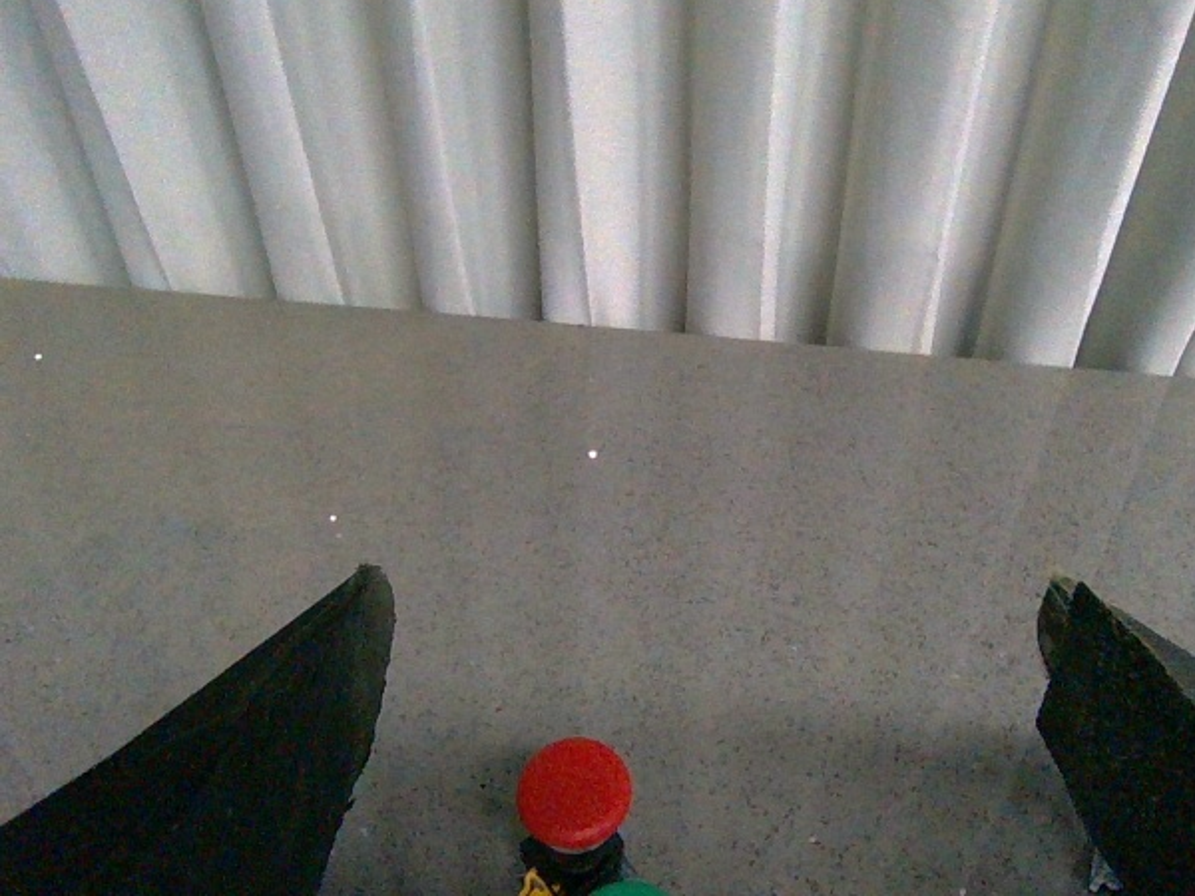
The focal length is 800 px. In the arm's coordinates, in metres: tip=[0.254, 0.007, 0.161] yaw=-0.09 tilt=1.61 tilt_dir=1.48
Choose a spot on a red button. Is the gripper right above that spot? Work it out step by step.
Red button: pixel (572, 801)
Going straight down, the gripper lands: below the image
Error right in the image: about -0.024 m
Error up in the image: about 0.090 m
Image right, in the arm's axes = (cos(yaw), sin(yaw)) = (cos(-0.09), sin(-0.09)) = (0.996, -0.090)
Image up, in the arm's axes = (-sin(yaw), cos(yaw)) = (0.090, 0.996)
Move = error right * image right + error up * image up = -0.024 * (0.996, -0.090) + 0.090 * (0.090, 0.996) = (-0.016, 0.092) m
Target = tip + move = (0.254, 0.007) + (-0.016, 0.092) = (0.238, 0.099) m
Length of the move = sqrt((-0.016)^2 + 0.092^2) = 0.093 m
Lined up (within 0.02 m)? 0.093 >= 0.02, so no
